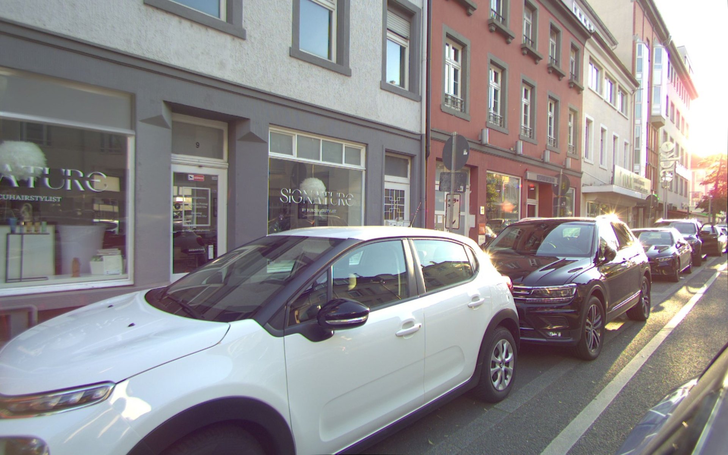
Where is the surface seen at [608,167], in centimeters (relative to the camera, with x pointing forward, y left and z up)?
(2020, -1339, 290)

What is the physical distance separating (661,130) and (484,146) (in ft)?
90.1

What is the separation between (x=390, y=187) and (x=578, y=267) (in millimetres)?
5089

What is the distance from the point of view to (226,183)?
21.7 feet

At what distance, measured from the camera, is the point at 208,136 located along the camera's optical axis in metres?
6.42

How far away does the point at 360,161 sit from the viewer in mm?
8356

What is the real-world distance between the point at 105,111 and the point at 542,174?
13.6 metres

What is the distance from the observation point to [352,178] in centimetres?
858

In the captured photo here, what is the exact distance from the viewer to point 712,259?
15769 mm

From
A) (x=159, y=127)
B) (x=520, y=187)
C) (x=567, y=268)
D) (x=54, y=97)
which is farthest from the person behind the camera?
(x=520, y=187)

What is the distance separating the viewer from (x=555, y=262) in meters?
4.28

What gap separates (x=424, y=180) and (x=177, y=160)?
5.58 m

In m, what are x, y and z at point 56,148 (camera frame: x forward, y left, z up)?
(8.73, 7.01, 1.65)

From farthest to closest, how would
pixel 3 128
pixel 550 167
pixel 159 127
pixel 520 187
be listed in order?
pixel 550 167, pixel 520 187, pixel 3 128, pixel 159 127

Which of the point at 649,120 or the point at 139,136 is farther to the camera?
the point at 649,120

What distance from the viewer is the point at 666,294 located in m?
8.16

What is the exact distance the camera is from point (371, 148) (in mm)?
8202

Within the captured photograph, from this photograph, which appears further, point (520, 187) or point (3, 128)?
point (520, 187)

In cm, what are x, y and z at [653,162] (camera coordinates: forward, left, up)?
(2770, -2165, 429)

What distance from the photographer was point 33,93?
4532 millimetres

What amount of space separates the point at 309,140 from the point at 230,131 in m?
1.64

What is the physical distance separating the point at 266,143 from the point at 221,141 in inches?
30.9

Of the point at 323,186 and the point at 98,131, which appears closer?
the point at 98,131
